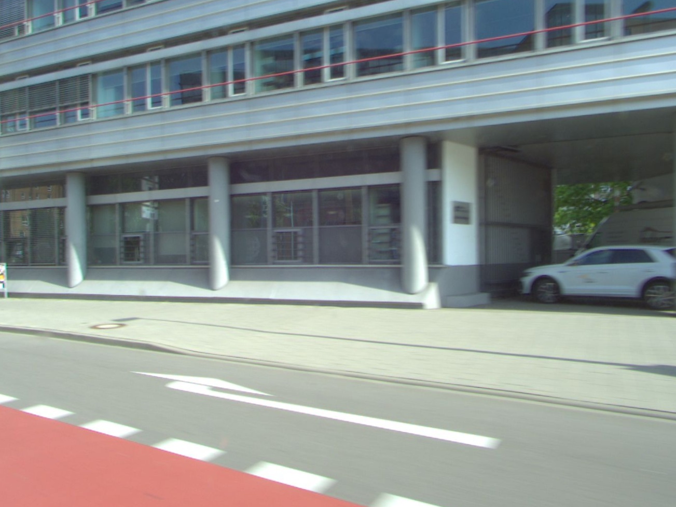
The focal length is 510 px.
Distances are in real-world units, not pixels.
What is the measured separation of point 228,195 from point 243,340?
7210 mm

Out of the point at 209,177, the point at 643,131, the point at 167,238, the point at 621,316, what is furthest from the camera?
the point at 167,238

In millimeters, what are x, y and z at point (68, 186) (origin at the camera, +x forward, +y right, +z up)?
(17345, -9522, 2286)

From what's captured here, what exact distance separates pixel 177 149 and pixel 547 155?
11.3 m

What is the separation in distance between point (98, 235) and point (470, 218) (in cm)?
1290

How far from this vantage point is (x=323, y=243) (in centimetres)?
1505

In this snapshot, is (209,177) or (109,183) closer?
(209,177)

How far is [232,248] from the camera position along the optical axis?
52.8 ft

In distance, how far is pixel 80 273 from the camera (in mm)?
17324

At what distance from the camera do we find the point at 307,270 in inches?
588

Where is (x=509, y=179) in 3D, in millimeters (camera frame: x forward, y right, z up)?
(16371, 5314, 2214)

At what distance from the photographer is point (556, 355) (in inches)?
317

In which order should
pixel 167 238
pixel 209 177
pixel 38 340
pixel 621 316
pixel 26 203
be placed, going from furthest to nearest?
1. pixel 26 203
2. pixel 167 238
3. pixel 209 177
4. pixel 621 316
5. pixel 38 340

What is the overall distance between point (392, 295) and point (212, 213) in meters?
5.97

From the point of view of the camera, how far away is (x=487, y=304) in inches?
568

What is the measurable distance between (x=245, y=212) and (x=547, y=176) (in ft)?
35.9

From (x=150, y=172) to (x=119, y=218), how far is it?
1.99 metres

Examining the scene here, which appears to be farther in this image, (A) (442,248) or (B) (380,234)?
(B) (380,234)

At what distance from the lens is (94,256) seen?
18.0m

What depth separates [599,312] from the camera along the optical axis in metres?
12.7

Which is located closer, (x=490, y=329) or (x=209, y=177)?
(x=490, y=329)

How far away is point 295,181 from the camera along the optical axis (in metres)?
15.1

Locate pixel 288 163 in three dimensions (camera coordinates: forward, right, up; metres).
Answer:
(15.43, -1.52, 2.63)
